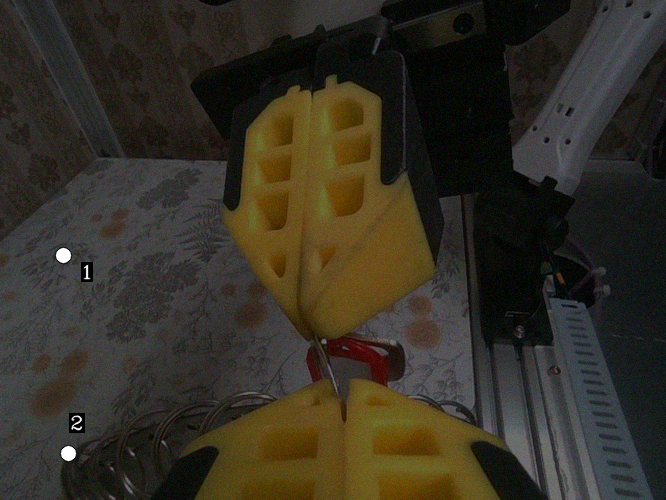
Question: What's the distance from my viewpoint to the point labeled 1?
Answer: 0.594 meters.

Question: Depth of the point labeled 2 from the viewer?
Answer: 0.380 meters.

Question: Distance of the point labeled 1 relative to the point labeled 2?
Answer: 0.320 meters.

